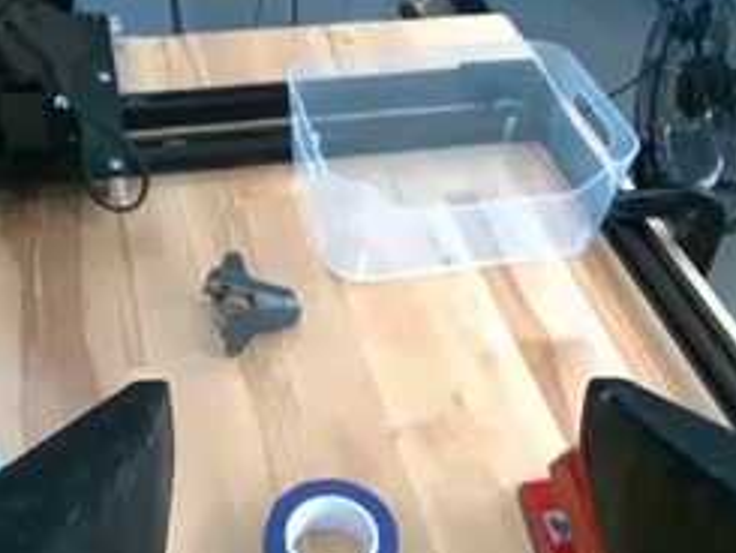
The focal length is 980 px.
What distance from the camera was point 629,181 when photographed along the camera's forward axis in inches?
25.86

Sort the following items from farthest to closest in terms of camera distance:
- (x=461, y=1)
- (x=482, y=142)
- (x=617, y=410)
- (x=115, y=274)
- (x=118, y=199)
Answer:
1. (x=461, y=1)
2. (x=482, y=142)
3. (x=118, y=199)
4. (x=115, y=274)
5. (x=617, y=410)

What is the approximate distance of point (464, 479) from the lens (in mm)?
502

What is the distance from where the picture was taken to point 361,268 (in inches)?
23.57

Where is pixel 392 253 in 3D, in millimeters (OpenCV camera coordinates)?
(14, -14, 598)

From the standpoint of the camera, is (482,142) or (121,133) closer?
(121,133)

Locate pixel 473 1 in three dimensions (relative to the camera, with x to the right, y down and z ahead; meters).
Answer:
(0.282, -0.748, 2.643)

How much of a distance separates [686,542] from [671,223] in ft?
1.930

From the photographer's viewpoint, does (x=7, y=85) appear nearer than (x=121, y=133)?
Yes

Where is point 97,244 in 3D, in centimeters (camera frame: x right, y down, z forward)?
(-17.1, -2.0, 60.3)

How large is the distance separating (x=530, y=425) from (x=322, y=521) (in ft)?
0.444

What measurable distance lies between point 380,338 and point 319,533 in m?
0.136

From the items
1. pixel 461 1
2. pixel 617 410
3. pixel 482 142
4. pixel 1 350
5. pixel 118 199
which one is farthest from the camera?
pixel 461 1

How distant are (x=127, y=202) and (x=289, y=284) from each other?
0.131m

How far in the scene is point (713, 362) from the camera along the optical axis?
568mm

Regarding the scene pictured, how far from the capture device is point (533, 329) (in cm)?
58.5

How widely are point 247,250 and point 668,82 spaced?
1.354 metres

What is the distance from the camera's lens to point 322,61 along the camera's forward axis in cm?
78.0

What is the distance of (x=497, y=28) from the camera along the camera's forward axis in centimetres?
83.9

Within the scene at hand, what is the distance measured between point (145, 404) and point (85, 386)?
1.462 feet

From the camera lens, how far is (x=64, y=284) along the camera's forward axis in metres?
0.574

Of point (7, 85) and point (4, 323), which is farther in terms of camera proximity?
point (7, 85)

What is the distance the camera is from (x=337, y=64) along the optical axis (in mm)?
773
